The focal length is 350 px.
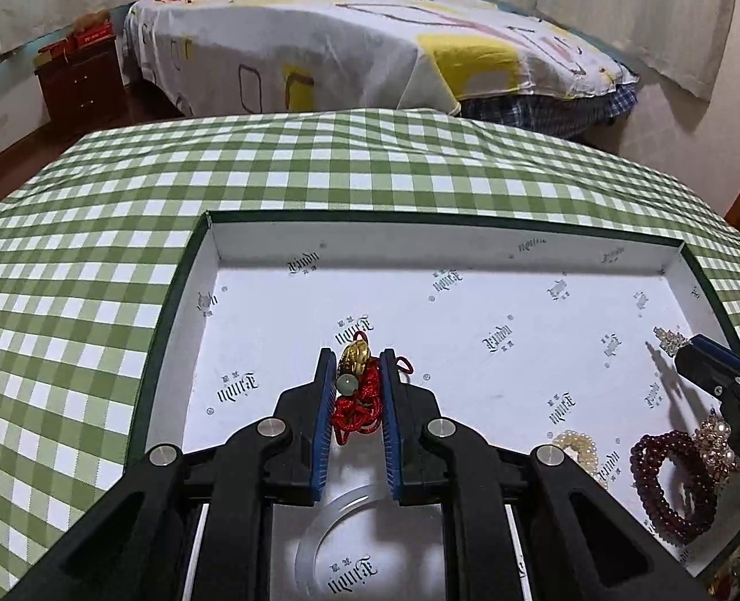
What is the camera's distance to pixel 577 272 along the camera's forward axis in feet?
0.657

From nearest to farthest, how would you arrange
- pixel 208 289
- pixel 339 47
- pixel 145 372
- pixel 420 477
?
pixel 420 477 → pixel 145 372 → pixel 208 289 → pixel 339 47

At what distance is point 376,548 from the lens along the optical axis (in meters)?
0.107

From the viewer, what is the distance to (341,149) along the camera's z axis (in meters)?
0.247

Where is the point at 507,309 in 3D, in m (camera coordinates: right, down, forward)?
(0.073, 0.006, 0.179)

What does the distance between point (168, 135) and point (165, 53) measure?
1.012m

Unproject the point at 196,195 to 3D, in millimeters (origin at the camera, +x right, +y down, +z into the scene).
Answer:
(-119, -70, 213)

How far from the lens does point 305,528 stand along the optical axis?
0.110 meters

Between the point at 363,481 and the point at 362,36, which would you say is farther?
the point at 362,36

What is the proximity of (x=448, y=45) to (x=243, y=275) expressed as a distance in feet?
1.197

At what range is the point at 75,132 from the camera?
1180 millimetres

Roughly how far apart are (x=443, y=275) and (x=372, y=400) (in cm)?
9.6

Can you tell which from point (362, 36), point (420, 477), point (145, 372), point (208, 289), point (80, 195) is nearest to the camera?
point (420, 477)

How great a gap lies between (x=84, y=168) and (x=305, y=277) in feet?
1.046

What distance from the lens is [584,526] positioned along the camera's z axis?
0.175ft

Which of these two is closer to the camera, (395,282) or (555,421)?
(555,421)

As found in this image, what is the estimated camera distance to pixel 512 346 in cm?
16.6

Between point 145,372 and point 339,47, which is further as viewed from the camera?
point 339,47

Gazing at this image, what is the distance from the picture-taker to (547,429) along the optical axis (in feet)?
0.459

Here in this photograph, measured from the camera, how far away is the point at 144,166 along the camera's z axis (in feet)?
0.741

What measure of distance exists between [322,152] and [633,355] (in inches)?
9.97

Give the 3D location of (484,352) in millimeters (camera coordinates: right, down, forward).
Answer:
(55, 25, 163)
